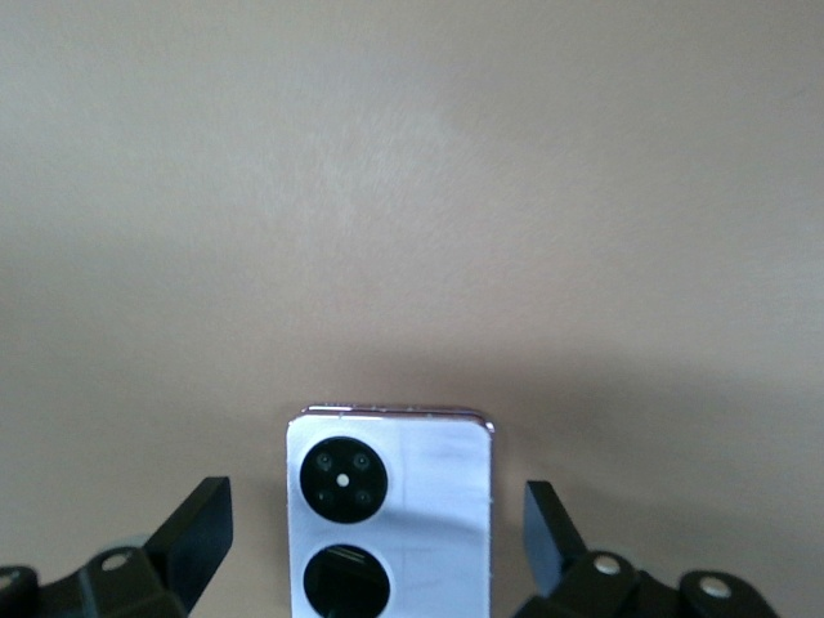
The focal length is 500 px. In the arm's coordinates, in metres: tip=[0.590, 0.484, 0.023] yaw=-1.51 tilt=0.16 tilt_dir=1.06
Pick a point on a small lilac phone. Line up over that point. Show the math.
Small lilac phone: at (390, 515)
Spot straight below the gripper: (388, 480)
Error right in the image: about 0.001 m
Error up in the image: about -0.013 m
Image right, in the arm's axes = (cos(yaw), sin(yaw)) = (cos(-1.51), sin(-1.51)) = (0.061, -0.998)
Image up, in the arm's axes = (-sin(yaw), cos(yaw)) = (0.998, 0.061)
Move = error right * image right + error up * image up = 0.001 * (0.061, -0.998) + (-0.013) * (0.998, 0.061) = (-0.013, -0.002) m
Target = tip + move = (0.590, 0.484) + (-0.013, -0.002) = (0.577, 0.482) m
Length of the move = sqrt((-0.013)^2 + (-0.002)^2) = 0.013 m
Lined up already (within 0.02 m)? 0.013 < 0.02, so yes
